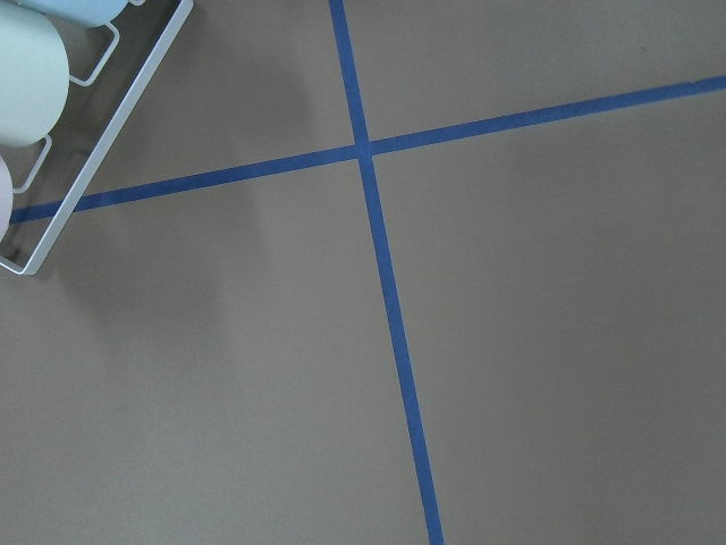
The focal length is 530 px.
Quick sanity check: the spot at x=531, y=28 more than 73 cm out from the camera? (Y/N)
N

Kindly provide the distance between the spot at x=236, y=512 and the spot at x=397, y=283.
approx. 19.6 cm

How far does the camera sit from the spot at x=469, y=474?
approx. 36.7 cm

